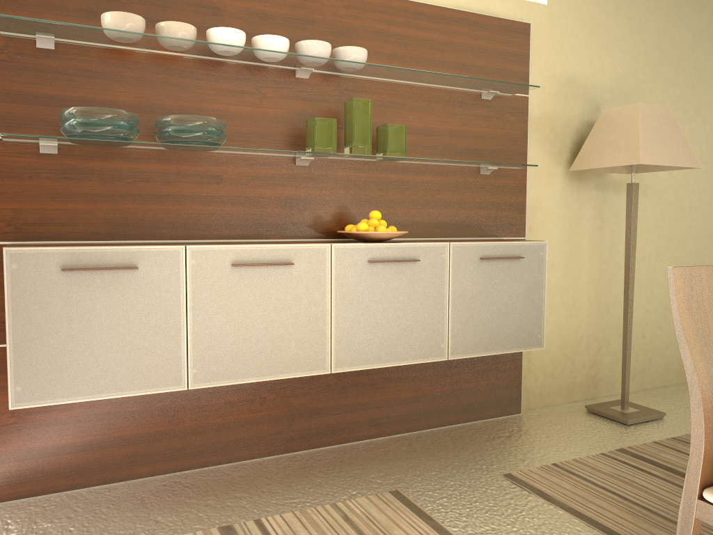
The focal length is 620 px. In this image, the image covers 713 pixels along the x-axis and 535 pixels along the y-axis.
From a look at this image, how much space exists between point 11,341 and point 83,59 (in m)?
1.16

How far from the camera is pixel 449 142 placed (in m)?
3.30

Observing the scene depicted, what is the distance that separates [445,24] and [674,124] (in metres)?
1.40

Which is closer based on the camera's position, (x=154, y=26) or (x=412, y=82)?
(x=154, y=26)

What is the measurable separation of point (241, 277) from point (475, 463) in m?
1.41

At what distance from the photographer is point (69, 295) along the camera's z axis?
222 cm

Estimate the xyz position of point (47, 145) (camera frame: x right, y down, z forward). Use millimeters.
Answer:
(-1202, -476, 2403)

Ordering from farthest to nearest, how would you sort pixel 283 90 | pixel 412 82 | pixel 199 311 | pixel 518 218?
1. pixel 518 218
2. pixel 412 82
3. pixel 283 90
4. pixel 199 311

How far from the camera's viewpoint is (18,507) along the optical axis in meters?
2.44

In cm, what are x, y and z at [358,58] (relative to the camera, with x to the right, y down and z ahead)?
(1, -95, 280)

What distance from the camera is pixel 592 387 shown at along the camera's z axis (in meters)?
3.96

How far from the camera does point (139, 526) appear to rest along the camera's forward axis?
229cm

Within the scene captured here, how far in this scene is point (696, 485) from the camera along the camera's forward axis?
155 centimetres

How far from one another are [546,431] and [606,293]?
1099 millimetres

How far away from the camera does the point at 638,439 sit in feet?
10.6

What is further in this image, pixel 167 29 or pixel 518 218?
pixel 518 218

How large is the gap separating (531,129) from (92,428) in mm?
2784

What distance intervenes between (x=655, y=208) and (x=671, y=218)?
175 mm

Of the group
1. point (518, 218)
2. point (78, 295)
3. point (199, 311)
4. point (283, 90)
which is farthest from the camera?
point (518, 218)

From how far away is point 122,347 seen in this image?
90.8 inches

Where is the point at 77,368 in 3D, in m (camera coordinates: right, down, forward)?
(-1.01, 0.37, 2.24)

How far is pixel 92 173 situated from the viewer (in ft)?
8.33
